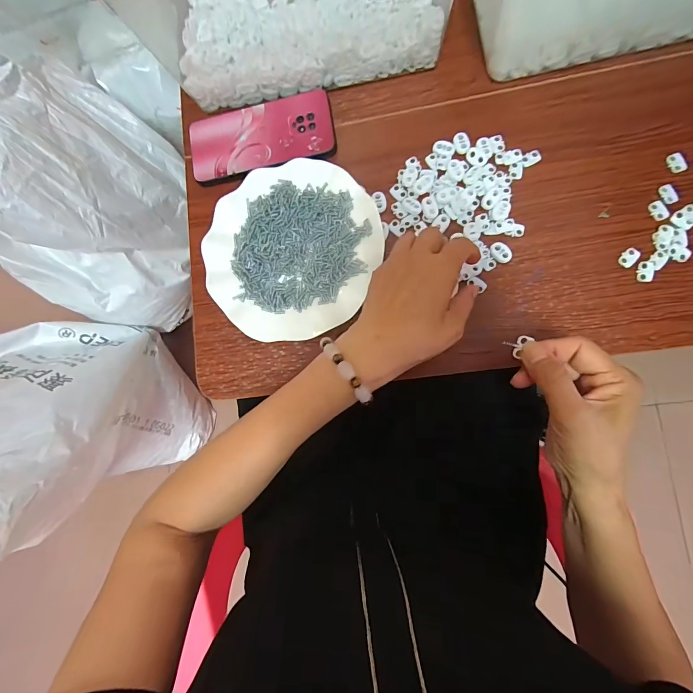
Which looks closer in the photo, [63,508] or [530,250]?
[530,250]

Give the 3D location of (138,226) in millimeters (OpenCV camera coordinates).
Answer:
(-364, -211, 607)

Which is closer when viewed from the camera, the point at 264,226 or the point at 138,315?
the point at 264,226

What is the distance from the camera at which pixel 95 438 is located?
0.534 meters

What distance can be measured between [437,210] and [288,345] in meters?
0.208

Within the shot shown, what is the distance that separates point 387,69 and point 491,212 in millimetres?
195

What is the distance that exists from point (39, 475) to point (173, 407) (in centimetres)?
33.1

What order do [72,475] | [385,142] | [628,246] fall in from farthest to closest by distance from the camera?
[72,475], [385,142], [628,246]

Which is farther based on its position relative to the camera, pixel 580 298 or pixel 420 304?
pixel 580 298

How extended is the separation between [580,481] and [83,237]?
0.701 m

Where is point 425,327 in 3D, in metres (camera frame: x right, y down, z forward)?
(0.058, -0.013, 0.251)

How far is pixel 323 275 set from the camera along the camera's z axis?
360mm

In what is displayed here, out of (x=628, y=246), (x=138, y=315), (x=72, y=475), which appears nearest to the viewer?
(x=628, y=246)

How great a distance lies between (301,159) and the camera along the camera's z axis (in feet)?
1.194

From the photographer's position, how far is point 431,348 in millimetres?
258

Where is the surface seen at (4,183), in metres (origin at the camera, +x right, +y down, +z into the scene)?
(-0.442, -0.210, 0.448)

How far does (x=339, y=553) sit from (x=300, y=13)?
59.0 centimetres

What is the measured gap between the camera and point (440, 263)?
0.254m

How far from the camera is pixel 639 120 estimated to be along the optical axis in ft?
1.127

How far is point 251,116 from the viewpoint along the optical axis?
39.1 cm

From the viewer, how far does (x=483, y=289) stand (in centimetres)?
34.6

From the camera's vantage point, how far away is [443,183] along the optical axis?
1.174ft
